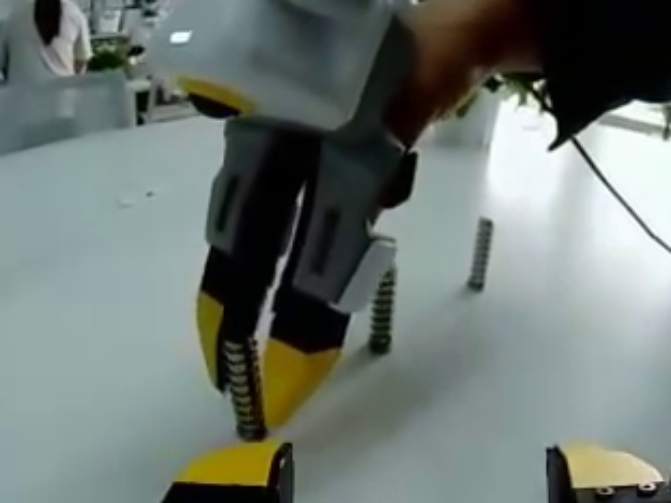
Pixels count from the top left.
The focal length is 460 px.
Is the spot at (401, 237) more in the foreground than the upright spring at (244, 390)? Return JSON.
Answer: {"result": false}
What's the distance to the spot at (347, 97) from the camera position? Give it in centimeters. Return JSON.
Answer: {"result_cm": 12.8}
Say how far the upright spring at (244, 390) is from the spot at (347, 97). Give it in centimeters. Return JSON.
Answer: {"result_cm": 12.6}
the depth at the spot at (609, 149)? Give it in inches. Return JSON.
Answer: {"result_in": 38.3}
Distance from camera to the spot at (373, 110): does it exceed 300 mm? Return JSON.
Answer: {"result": false}
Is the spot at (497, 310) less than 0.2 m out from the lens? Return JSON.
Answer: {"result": false}
